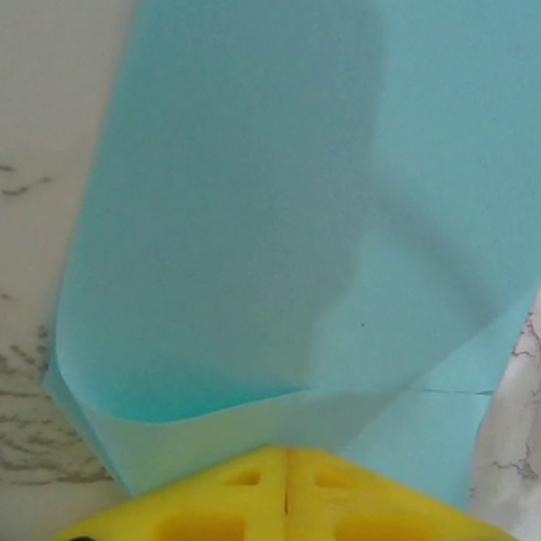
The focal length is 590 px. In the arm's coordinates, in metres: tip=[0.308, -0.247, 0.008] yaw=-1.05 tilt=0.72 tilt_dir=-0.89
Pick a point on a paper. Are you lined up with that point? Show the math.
Paper: at (358, 162)
Going straight down, the gripper lands at: (286, 479)
Offset right in the picture ≈ 0.013 m
Offset up in the picture ≈ 0.049 m
Picture right, in the arm's axes = (cos(yaw), sin(yaw)) = (cos(-1.05), sin(-1.05)) = (0.498, -0.867)
Picture up, in the arm's axes = (-sin(yaw), cos(yaw)) = (0.867, 0.498)
Move = offset right · picture right + offset up · picture up = 0.013 · (0.498, -0.867) + 0.049 · (0.867, 0.498) = (0.049, 0.013) m
Target = tip + move = (0.308, -0.247) + (0.049, 0.013) = (0.357, -0.234) m
Distance to move = √(0.049² + 0.013²) = 0.051 m
Lined up (within 0.02 m)? 0.051 ≥ 0.02, so no
